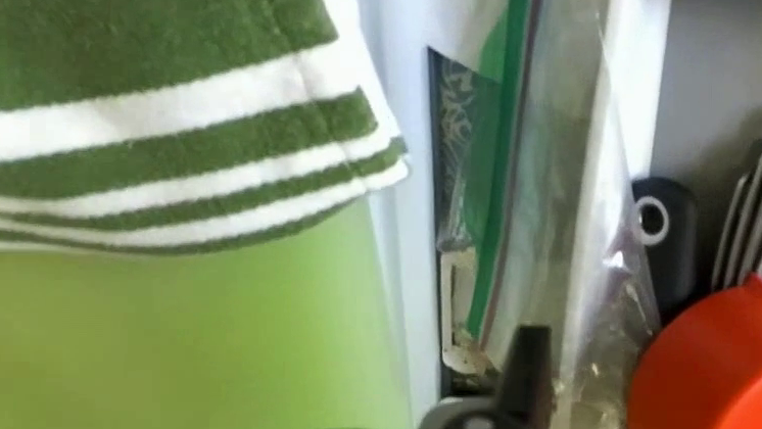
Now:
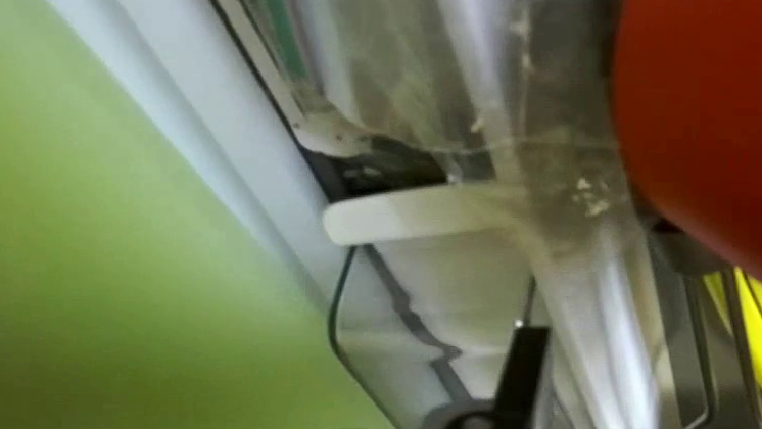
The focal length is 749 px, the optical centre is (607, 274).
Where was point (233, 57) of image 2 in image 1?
[434, 312]
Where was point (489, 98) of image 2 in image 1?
[569, 376]
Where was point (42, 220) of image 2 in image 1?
[310, 370]
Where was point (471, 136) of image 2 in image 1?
[552, 389]
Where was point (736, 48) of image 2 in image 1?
[685, 395]
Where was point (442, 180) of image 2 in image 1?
hidden
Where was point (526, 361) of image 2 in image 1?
on the gripper
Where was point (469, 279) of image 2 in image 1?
out of view
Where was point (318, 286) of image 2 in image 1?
out of view
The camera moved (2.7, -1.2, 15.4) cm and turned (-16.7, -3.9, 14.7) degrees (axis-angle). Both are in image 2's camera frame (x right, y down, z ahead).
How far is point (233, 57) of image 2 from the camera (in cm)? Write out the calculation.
Same point in image 1: (434, 312)
Lens distortion: small
With the camera's turn undone = (434, 312) rotated by (16.7, 3.9, -14.7) degrees = (471, 131)
Disparity in x = 471 − 233 = 238 px
Pixels from centre = 471 − 607 = -136 px
Depth = (focal length × move right − pixels from centre × move ahead) / disparity = (749 × 2.7 − (-136) × 15.4) / 238 = (2022.3 − (-2094.4)) / 238 = 4116.7 / 238 = 17.3 cm
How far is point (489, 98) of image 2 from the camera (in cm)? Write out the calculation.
Same point in image 1: (569, 376)
Lens distortion: small
With the camera's turn undone = (569, 376) rotated by (16.7, 3.9, -14.7) degrees = (619, 158)
Disparity in x = 619 − 489 = 130 px
Pixels from centre = 619 − 607 = 12 px
Depth = (focal length × move right − pixels from centre × move ahead) / disparity = (749 × 2.7 − 12 × 15.4) / 130 = (2022.3 − 184.8) / 130 = 1837.5 / 130 = 14.1 cm
